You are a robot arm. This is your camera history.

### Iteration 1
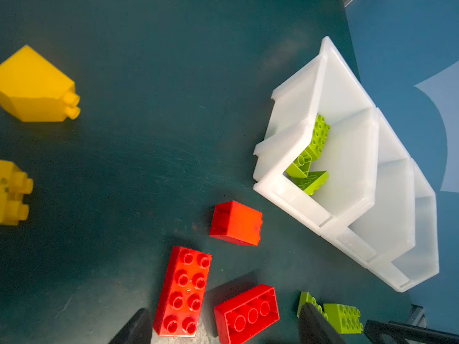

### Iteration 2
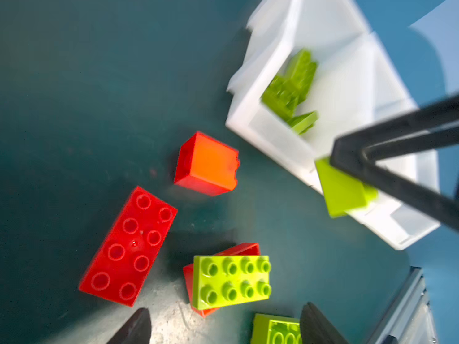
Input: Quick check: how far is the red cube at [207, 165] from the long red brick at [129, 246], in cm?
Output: 7.2 cm
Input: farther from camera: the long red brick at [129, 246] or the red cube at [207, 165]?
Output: The red cube
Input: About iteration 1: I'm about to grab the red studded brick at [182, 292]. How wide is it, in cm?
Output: 3.5 cm
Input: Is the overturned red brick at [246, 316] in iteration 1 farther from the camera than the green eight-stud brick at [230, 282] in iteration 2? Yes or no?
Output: Yes
